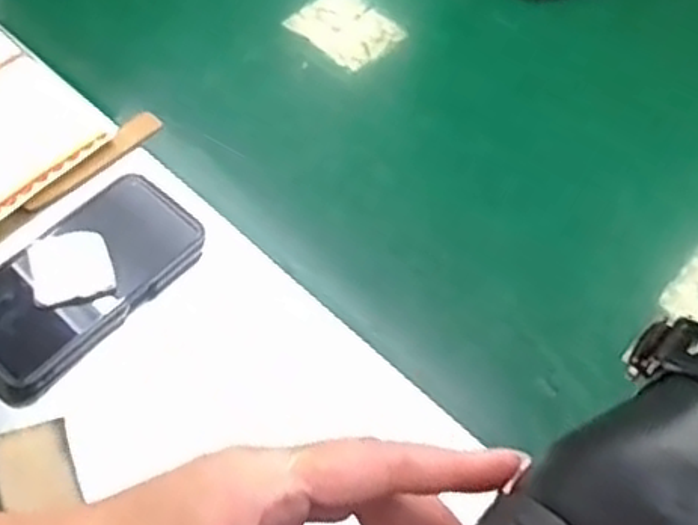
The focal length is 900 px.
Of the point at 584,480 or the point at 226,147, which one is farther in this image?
the point at 226,147

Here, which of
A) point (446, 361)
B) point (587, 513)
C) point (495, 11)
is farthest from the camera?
point (495, 11)

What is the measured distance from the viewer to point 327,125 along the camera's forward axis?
28.61 inches

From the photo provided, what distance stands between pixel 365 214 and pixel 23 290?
0.884ft

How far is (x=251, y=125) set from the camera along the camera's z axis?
0.694m

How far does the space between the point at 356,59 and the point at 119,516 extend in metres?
0.565

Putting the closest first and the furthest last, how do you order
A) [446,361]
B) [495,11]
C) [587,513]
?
[587,513]
[446,361]
[495,11]

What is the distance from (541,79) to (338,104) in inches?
9.10

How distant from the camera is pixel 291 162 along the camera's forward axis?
69.8 centimetres

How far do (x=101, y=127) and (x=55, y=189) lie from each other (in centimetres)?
5.8

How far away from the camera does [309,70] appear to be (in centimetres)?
74.3

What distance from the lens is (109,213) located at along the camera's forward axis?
1.907 ft

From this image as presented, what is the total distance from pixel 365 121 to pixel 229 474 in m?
0.504

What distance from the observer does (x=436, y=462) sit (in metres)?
0.289

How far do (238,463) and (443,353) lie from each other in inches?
15.03

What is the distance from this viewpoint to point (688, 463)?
0.267 meters

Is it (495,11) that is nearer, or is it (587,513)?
(587,513)

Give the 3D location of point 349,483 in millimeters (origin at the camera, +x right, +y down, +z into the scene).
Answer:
(-2, 64, 281)

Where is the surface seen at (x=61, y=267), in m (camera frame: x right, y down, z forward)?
(-0.182, 0.004, 0.555)

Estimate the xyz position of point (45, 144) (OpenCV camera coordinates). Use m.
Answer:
(-0.208, -0.080, 0.592)

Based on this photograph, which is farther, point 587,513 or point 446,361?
point 446,361

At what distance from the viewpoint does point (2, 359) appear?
20.64 inches

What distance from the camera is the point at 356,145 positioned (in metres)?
0.729
